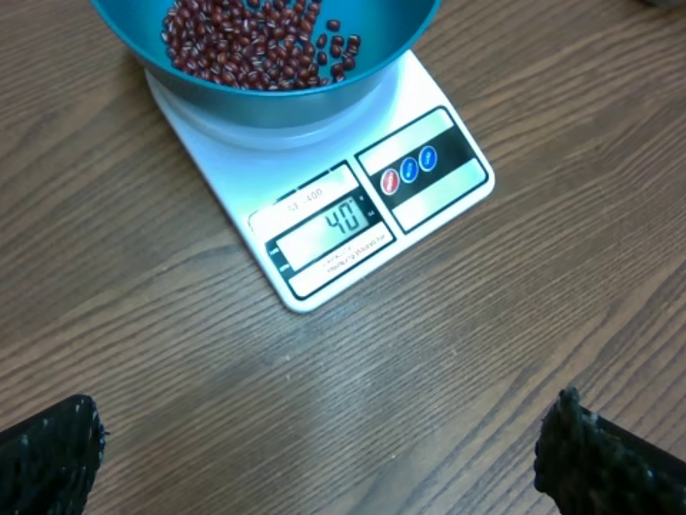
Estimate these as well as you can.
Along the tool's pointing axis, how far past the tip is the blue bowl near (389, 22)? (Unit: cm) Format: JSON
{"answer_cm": 21.8}
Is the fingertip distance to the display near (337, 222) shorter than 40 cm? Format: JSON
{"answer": true}
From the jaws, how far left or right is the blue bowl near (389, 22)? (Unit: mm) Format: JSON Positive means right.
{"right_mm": 33}
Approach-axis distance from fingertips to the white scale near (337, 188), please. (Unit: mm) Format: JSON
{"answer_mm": 188}
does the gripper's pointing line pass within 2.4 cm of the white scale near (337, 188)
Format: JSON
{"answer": true}
